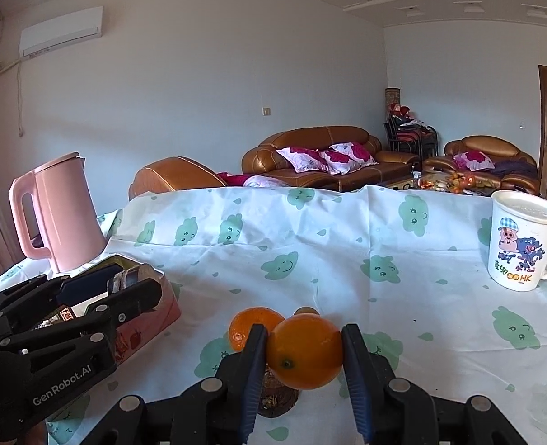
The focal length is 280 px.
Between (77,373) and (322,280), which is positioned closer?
(77,373)

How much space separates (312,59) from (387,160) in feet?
5.350

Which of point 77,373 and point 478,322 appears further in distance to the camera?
point 478,322

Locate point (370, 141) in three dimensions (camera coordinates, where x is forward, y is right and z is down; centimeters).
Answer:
(352.6, 129.1, -114.1)

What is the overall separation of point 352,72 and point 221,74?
2089mm

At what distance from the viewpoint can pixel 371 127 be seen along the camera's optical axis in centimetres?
396.3

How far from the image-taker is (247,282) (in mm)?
316

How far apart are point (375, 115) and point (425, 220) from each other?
423.3 cm

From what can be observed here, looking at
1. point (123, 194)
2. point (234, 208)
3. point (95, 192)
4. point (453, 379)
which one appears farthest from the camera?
point (123, 194)

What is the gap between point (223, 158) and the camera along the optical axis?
9.089ft

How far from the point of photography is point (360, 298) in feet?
0.826

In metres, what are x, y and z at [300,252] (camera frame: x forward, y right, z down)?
(0.365, 0.035, 0.039)

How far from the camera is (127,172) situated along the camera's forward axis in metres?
2.227

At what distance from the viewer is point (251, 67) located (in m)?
2.711

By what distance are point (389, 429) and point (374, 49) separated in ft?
16.405

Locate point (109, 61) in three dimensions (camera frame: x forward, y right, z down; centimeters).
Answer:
(186.9, -150.3, -149.3)

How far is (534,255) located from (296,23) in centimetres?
372.2

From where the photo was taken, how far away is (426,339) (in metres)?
0.186

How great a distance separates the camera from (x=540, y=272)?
196mm

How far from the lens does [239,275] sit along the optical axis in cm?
33.3

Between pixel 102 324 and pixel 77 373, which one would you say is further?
pixel 102 324

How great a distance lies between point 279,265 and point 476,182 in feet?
6.833

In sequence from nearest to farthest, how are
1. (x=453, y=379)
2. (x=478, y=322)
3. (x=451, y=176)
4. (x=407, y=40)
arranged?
(x=453, y=379) → (x=478, y=322) → (x=451, y=176) → (x=407, y=40)
